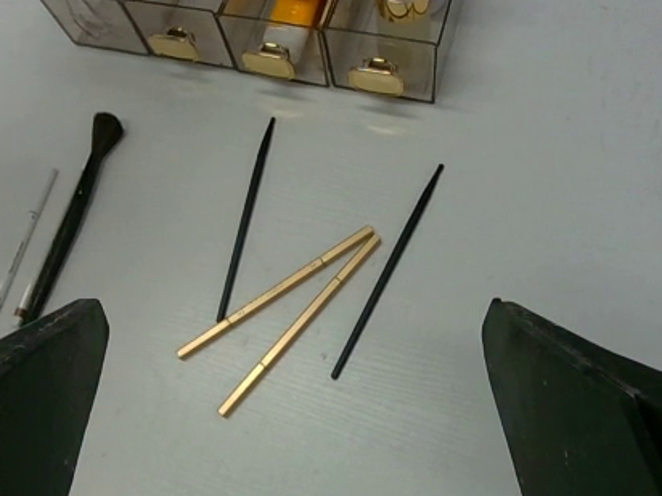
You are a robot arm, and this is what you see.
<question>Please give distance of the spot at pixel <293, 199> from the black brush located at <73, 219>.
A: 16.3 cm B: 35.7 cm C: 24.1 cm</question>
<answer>A</answer>
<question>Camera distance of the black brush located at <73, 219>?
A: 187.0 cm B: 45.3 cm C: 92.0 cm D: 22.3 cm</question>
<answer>B</answer>
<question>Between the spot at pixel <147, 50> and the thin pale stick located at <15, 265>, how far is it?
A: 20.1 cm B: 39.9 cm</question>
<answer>A</answer>
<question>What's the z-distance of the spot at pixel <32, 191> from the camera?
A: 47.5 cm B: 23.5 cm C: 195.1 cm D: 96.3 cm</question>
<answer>A</answer>
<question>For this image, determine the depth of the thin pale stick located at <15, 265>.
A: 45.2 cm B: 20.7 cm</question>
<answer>A</answer>
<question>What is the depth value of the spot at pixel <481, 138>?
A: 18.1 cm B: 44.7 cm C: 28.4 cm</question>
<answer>B</answer>
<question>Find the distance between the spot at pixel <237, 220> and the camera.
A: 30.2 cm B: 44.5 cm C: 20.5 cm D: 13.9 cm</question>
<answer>B</answer>
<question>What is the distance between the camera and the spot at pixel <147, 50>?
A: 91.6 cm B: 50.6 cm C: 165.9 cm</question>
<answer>B</answer>
